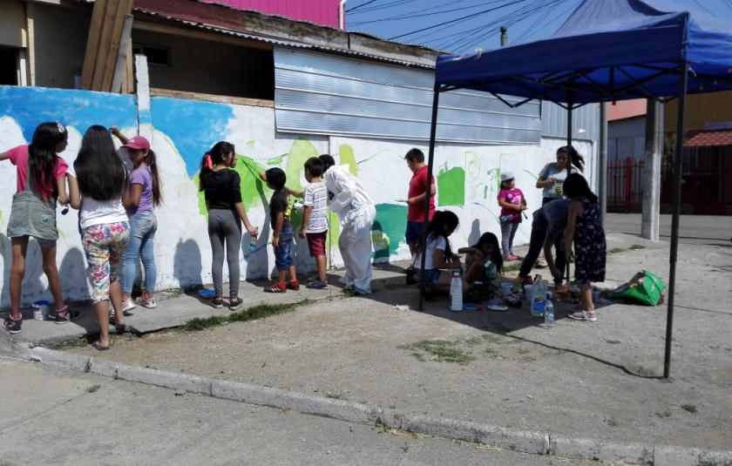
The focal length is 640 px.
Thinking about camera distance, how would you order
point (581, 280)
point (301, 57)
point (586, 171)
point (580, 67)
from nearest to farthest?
point (580, 67), point (581, 280), point (301, 57), point (586, 171)

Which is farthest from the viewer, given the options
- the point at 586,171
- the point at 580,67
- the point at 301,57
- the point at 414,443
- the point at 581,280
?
the point at 586,171

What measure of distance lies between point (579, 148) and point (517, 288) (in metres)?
6.40

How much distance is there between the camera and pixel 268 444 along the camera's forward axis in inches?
151

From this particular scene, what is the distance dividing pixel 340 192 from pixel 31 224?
3.30 metres

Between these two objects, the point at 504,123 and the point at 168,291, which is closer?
the point at 168,291

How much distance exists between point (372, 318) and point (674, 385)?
2.92m

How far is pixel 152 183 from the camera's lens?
654 cm

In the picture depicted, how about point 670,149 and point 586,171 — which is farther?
point 670,149

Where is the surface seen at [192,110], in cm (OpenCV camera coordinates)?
(-202, -143, 748)

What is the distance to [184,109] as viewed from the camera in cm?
741

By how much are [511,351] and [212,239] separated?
3206 mm

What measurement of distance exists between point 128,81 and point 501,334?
4836 millimetres

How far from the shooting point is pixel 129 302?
253 inches

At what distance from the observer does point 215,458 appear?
3.65 m

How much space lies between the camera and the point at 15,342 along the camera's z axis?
542 centimetres

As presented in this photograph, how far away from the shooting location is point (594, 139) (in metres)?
13.8

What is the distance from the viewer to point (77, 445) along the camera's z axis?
381 cm

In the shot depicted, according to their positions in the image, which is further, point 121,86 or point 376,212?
point 376,212

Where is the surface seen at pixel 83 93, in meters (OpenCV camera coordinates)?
(-2.93, -1.44, 6.65)

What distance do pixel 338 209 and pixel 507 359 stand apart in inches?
121

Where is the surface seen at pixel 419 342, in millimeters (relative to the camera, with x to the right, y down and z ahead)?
(478, 979, 5727)

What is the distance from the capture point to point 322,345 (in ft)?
18.6
